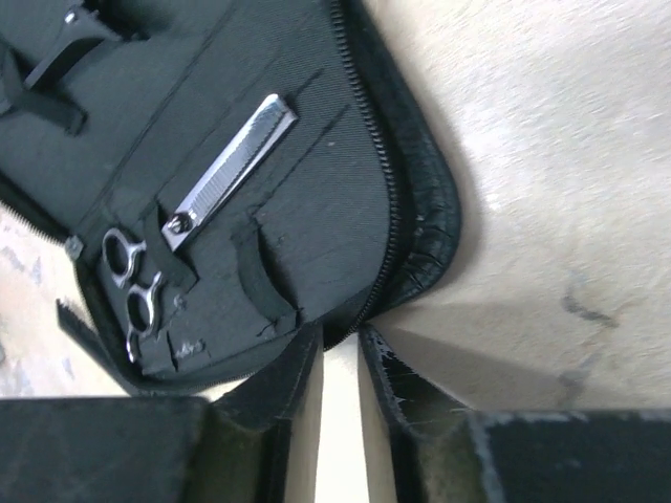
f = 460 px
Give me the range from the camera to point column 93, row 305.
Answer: The depth is 23.9 cm.
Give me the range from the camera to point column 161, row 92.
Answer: The depth is 17.0 cm.
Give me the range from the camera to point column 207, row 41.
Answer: The depth is 15.1 cm.
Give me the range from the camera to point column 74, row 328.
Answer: The depth is 28.8 cm.
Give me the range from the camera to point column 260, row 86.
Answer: The depth is 14.5 cm.
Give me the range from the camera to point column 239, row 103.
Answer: The depth is 15.1 cm.
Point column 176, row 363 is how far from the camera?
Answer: 21.7 cm, roughly.
